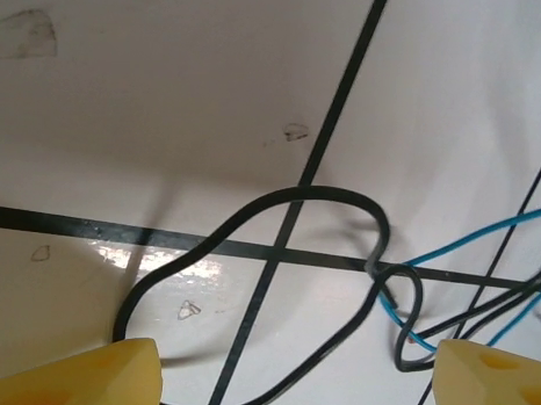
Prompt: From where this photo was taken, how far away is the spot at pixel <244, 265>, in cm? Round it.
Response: 11 centimetres

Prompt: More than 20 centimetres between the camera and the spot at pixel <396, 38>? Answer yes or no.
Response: no

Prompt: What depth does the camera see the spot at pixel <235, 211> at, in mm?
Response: 104 millimetres

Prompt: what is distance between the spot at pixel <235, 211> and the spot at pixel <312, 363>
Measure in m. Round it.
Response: 0.06 metres

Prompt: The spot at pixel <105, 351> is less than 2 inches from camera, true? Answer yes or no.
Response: no

